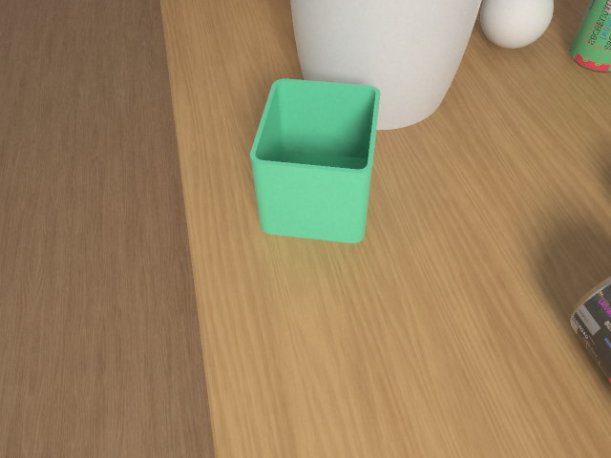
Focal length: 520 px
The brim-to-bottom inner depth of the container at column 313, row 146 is 7.0 centimeters.
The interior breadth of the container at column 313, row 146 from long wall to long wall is 7.3 centimeters.
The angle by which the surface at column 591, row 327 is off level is 85°.
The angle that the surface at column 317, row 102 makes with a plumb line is 0°.
